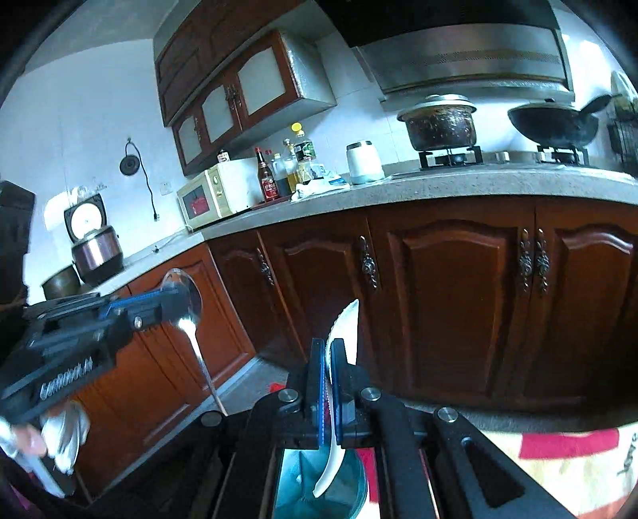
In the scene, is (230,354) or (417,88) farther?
(230,354)

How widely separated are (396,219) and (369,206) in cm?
7.0

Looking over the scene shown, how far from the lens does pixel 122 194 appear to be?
1045mm

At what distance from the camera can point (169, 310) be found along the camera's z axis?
0.131m

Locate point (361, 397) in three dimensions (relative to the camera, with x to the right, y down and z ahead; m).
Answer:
(0.014, 0.040, 0.080)

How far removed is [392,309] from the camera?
66.3 centimetres

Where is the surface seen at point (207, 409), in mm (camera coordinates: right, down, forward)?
(-573, 633, 1031)

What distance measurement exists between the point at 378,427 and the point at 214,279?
112.8 cm

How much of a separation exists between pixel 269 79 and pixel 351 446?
118.3 centimetres

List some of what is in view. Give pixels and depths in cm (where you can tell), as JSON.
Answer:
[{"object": "teal container", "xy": [351, 487], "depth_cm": 15.5}, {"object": "metal spoon", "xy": [191, 315], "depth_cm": 14.5}, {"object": "white ceramic spoon", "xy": [346, 325]}]

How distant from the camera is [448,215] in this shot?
0.461m

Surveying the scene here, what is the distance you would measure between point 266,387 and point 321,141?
4.150 feet

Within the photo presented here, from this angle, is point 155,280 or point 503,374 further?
point 155,280

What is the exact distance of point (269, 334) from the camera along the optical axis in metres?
1.088

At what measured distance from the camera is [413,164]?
907mm

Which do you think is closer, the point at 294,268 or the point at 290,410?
the point at 290,410

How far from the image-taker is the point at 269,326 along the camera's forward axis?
105.2 cm

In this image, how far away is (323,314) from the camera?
833 millimetres
